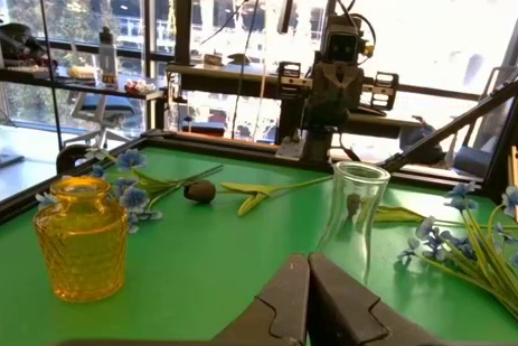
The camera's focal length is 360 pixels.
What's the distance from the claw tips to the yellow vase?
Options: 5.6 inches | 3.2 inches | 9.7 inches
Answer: 9.7 inches
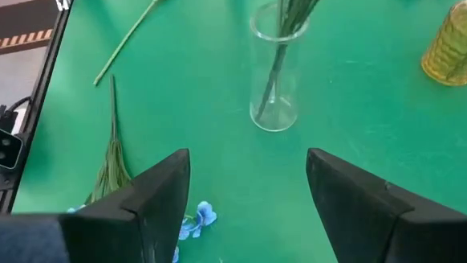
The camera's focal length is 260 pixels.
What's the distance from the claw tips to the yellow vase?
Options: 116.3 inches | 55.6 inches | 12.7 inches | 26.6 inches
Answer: 12.7 inches
